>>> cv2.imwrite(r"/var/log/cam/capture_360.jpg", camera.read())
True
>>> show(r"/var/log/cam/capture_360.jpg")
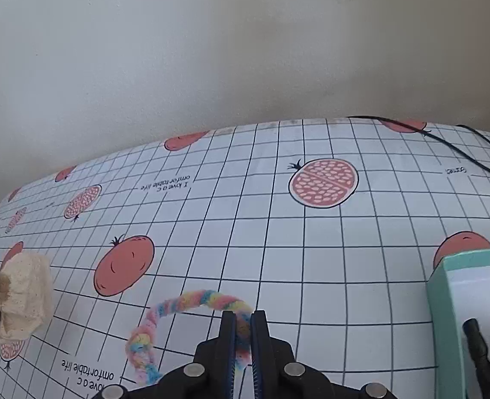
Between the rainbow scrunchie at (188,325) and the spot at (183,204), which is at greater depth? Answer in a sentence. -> The spot at (183,204) is further.
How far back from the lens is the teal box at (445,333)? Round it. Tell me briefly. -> 4 inches from the camera.
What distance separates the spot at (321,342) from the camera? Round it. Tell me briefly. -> About 5 inches.
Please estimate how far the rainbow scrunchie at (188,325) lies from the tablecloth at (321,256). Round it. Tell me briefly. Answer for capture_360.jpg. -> Straight line: 4 inches.
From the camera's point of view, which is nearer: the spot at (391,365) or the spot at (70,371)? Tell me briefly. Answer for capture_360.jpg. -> The spot at (391,365), I think.
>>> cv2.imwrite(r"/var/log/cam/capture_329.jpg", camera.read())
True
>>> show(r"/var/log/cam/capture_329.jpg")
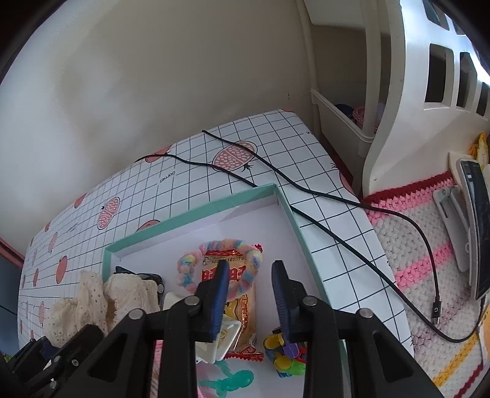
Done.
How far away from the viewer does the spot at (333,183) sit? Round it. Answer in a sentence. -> The camera is 8 inches from the spot at (333,183).
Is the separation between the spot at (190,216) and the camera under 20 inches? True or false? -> True
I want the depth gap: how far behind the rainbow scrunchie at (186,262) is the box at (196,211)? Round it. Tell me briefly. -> Close to 2 inches.
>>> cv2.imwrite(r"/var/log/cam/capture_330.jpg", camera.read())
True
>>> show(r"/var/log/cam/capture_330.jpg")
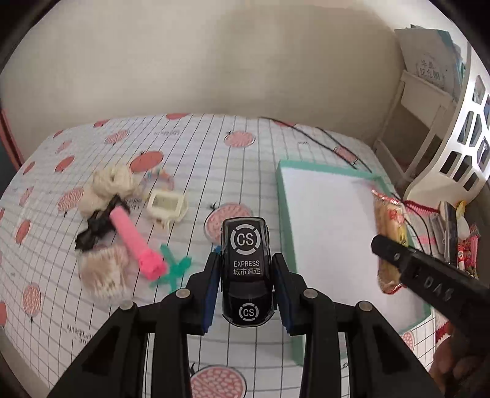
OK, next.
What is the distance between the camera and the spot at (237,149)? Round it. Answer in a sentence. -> The depth is 14 inches.
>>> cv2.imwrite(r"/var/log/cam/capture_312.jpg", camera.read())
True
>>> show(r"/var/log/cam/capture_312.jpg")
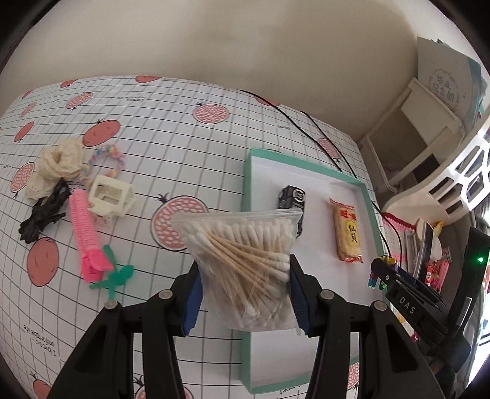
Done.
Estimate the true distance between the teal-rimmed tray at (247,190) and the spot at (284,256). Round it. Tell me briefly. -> About 5 inches.
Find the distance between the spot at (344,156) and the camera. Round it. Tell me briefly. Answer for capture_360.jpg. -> About 10 inches.
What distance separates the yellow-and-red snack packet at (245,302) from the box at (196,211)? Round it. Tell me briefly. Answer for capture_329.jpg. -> About 4 inches.
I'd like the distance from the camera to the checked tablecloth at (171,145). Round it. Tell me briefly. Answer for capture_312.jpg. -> Estimated at 10 inches.
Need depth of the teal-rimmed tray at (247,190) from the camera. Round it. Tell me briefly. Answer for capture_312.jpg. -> Depth: 9 inches.
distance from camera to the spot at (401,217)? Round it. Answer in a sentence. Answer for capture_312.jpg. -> It's about 14 inches away.
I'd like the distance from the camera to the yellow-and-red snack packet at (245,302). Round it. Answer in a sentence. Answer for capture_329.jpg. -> The camera is 5 inches from the yellow-and-red snack packet at (245,302).
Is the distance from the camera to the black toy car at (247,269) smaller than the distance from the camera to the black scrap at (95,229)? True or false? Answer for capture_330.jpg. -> True
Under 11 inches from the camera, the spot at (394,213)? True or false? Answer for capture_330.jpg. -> True
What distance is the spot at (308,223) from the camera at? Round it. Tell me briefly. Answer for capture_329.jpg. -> Somewhere near 7 inches.
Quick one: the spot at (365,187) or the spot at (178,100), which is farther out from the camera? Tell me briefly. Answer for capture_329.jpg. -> Looks like the spot at (178,100).
